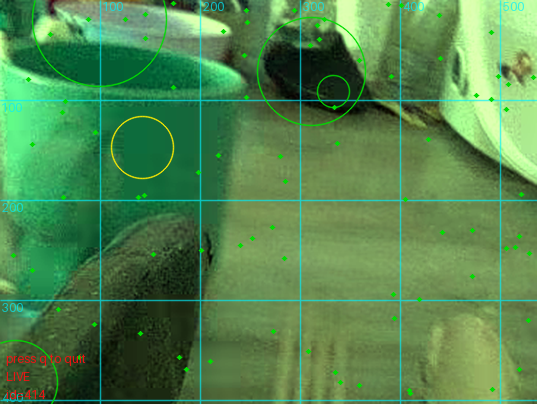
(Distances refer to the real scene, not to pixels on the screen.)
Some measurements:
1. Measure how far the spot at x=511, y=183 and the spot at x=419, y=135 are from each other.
11.1 cm
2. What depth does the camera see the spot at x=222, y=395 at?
19.8 cm
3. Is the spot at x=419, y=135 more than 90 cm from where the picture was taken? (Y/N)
N
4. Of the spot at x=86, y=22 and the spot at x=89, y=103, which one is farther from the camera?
The spot at x=86, y=22
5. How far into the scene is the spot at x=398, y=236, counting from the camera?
33.3 cm
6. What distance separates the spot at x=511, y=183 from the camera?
44.8 cm
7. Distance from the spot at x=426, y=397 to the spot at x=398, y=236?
14.3 cm
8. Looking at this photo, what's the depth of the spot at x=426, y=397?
20.0 cm
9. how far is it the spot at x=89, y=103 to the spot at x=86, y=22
32.4 cm
